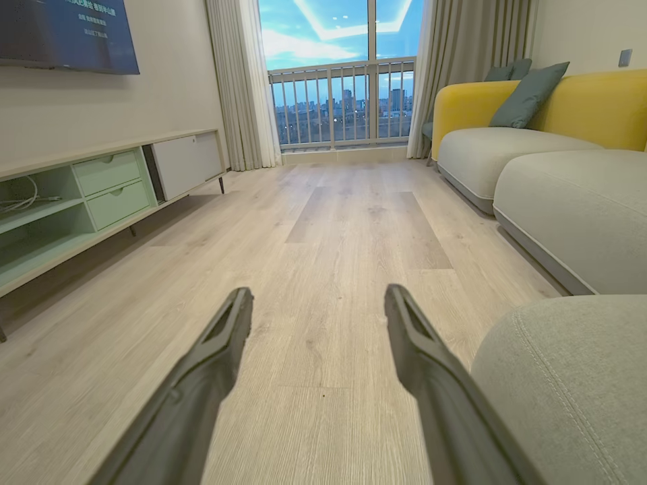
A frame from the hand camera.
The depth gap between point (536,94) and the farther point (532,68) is 1.0 meters.
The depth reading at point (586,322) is 0.4 meters.
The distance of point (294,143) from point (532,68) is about 2.6 meters.
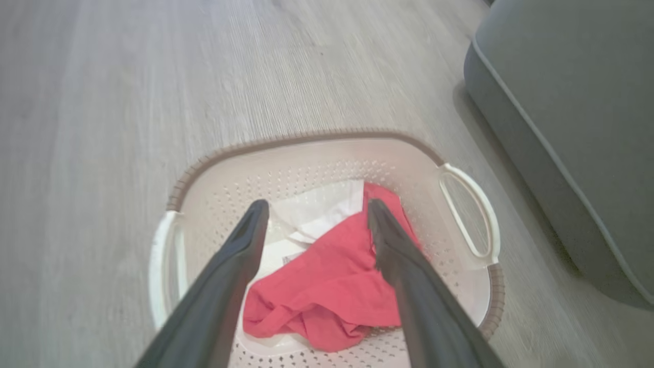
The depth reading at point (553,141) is 0.4 meters.
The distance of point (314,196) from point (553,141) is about 0.4 meters.
